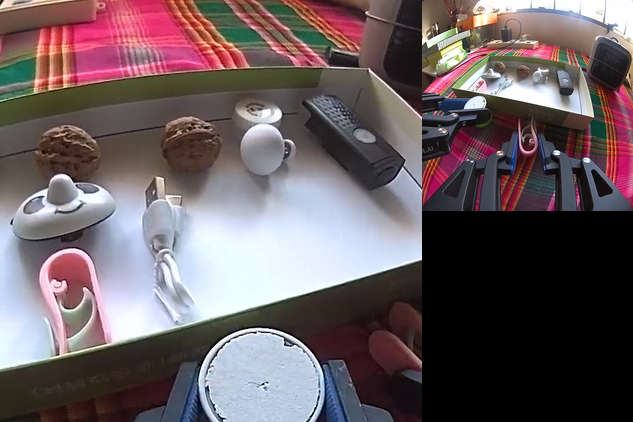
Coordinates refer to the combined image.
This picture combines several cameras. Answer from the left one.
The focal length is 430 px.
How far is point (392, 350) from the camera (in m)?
0.15
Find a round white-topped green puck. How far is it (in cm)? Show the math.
Position in the image: (262, 390)
Edge pixels: (199, 402), (325, 385)
Span in pixels = √((325 − 199)² + (402 − 385)²) = 127 px
Actual span ≈ 3.4 cm
Depth = focal length × actual span / span in pixels = 430 × 3.4 / 127 = 11.5 cm
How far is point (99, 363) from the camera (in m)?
0.12
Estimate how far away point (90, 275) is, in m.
0.14
